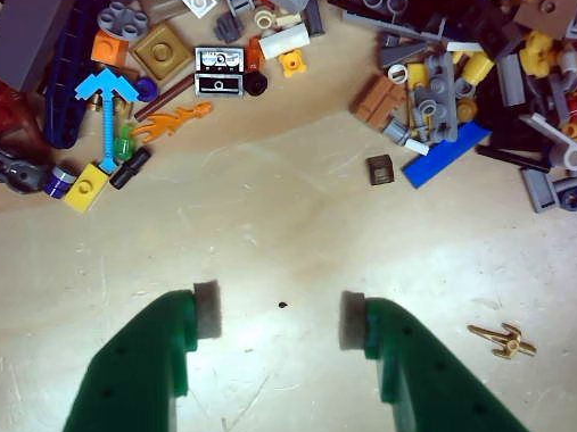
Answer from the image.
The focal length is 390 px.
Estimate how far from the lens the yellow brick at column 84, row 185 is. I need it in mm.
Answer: Around 164 mm
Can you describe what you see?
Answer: My two gripper fingers are over a pale, scuffed surface, with many small toy building pieces in various colours scattered mostly along the top.
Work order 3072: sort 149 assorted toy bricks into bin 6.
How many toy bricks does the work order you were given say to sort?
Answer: The work order says to sort 149 toy bricks.
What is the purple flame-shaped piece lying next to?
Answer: The flame-shaped piece is orange, not purple; it's near the translucent green piece.
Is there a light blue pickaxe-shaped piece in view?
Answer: Yes, at the upper left.
